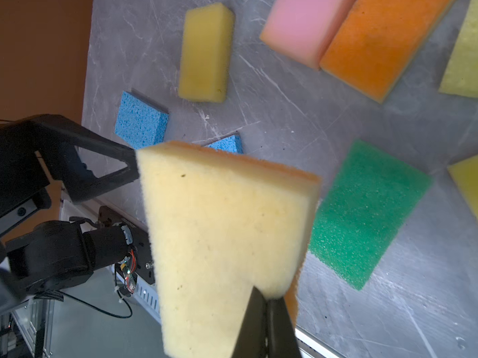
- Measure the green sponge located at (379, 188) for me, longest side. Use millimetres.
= 113
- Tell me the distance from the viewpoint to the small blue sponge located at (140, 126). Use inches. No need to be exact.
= 15
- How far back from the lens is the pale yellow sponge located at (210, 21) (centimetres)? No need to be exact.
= 29
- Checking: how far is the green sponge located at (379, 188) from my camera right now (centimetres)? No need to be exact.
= 20
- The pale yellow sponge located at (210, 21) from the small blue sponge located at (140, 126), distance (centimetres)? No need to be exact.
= 20
